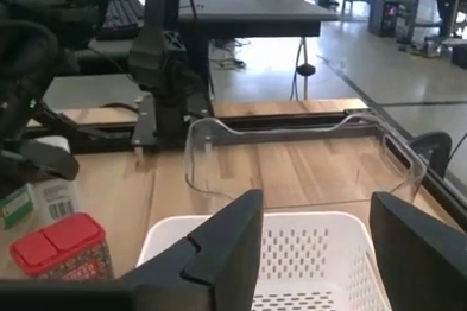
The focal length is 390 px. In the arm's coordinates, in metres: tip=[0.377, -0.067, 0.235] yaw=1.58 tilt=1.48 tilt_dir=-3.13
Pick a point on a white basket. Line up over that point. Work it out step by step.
White basket: at (285, 267)
Where the gripper would land: below the picture
Offset right in the picture ≈ -0.002 m
Offset up in the picture ≈ 0.204 m
Picture right, in the arm's axes = (cos(yaw), sin(yaw)) = (cos(1.58), sin(1.58)) = (-0.009, 1.000)
Picture up, in the arm's axes = (-sin(yaw), cos(yaw)) = (-1.000, -0.009)
Move = offset right × picture right + offset up × picture up = -0.002 × (-0.009, 1.000) + 0.204 × (-1.000, -0.009) = (-0.204, -0.004) m
Goal = tip + move = (0.377, -0.067) + (-0.204, -0.004) = (0.173, -0.071) m
Distance to move = √((-0.204)² + (-0.004)²) = 0.204 m
Lined up to begin with (within 0.02 m)? 0.204 ≥ 0.02, so no
